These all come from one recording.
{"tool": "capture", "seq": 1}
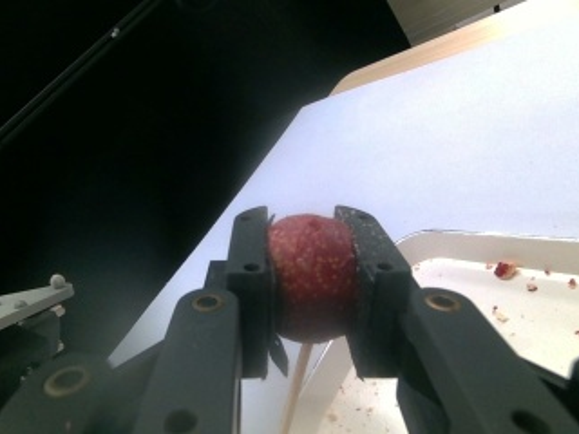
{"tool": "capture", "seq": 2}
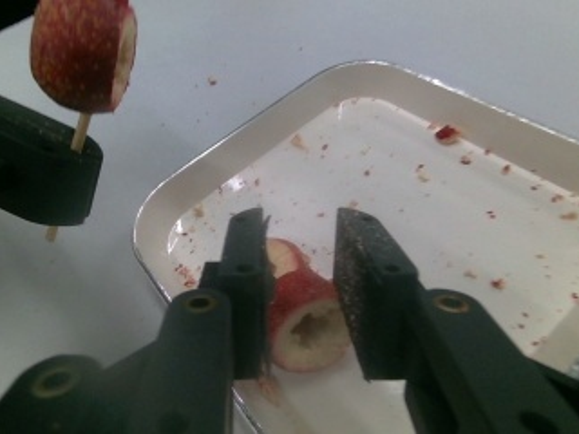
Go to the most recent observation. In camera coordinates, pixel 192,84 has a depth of 24.7 centimetres.
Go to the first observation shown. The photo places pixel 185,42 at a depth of 116.6 centimetres.
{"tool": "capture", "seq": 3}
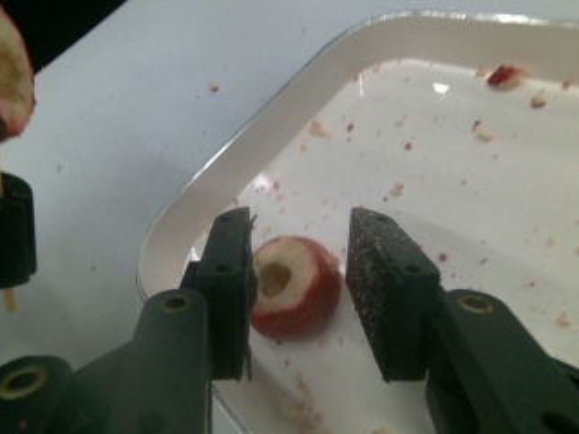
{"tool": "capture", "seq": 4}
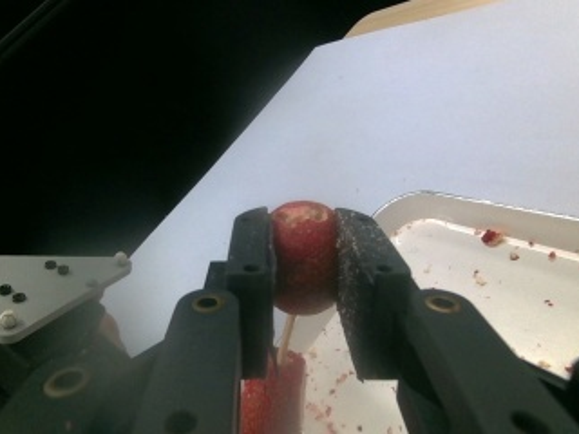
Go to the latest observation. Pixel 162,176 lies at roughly 111.3 centimetres from the camera.
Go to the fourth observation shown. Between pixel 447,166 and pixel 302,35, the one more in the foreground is pixel 447,166.
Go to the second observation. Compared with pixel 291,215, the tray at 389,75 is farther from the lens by 2.6 centimetres.
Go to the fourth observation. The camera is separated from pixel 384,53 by 43.4 centimetres.
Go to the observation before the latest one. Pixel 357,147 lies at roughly 14.9 centimetres from the camera.
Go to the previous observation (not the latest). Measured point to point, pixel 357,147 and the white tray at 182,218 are 7.2 centimetres apart.
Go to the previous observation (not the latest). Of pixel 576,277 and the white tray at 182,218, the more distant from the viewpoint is the white tray at 182,218.
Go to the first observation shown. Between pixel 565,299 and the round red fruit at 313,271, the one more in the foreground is the round red fruit at 313,271.
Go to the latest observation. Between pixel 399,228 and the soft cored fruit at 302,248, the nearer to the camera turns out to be the soft cored fruit at 302,248.
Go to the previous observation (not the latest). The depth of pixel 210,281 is 7.0 centimetres.
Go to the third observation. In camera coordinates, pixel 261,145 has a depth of 16.1 centimetres.
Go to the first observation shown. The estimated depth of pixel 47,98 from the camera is 99.9 centimetres.
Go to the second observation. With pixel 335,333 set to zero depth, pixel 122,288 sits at 5.4 centimetres.
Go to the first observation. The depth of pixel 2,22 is 95.9 centimetres.
